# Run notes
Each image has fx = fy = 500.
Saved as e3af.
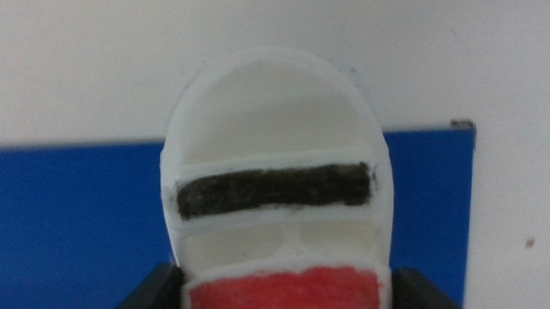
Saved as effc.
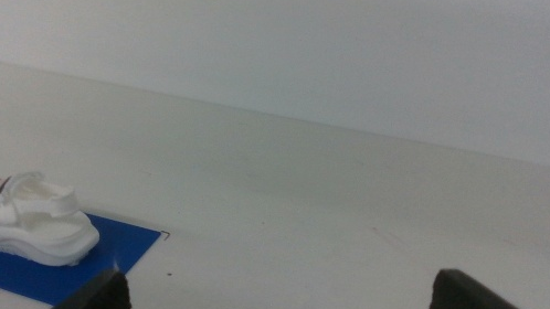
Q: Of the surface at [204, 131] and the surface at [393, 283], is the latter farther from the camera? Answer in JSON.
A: {"answer": false}
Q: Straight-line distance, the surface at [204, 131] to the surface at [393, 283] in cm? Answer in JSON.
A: {"answer_cm": 29.9}
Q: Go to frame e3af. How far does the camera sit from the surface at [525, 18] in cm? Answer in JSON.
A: {"answer_cm": 17.3}
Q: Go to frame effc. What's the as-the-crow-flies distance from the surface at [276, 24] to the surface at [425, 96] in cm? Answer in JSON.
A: {"answer_cm": 20.1}
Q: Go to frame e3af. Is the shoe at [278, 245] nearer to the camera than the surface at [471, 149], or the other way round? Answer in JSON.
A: {"answer": "shoe at [278, 245]"}
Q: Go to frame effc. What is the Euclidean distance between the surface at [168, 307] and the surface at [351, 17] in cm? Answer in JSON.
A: {"answer_cm": 40.5}
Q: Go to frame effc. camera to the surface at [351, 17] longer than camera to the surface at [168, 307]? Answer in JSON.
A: {"answer": true}
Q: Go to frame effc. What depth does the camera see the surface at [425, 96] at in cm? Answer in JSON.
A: {"answer_cm": 61.8}
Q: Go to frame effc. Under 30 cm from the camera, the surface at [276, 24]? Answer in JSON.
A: {"answer": false}
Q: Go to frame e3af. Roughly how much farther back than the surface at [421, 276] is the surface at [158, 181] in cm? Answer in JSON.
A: {"answer_cm": 7.4}
